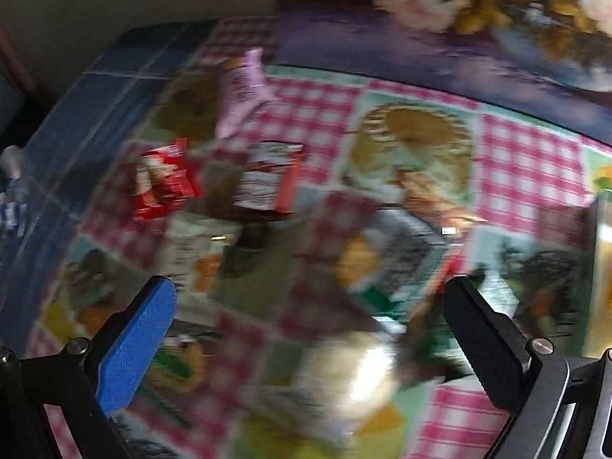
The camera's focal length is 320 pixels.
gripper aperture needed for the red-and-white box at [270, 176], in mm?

45 millimetres.

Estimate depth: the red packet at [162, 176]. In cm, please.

24.9 centimetres.

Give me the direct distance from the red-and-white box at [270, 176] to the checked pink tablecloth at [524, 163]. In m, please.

0.230 metres.

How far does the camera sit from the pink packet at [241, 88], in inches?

11.6 inches.

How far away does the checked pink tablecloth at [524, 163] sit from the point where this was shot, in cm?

24.1 centimetres.

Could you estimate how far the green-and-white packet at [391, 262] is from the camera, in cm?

17.0 centimetres.

